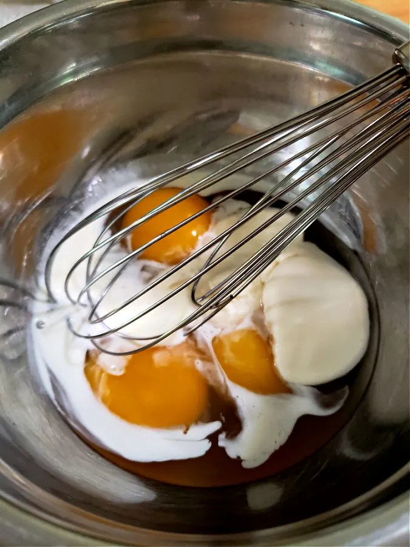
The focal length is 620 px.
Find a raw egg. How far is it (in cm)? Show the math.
Pixel: (153, 386)
Edges: (90, 385), (207, 388)
Span in pixels = sqrt((207 - 90)^2 + (388 - 385)^2) = 117 px
Actual span ≈ 4.5 cm
Depth = focal length * actual span / span in pixels = 620 * 4.5 / 117 = 23.8 cm
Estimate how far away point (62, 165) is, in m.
0.270
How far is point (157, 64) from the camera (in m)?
0.255
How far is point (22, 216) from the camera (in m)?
0.260
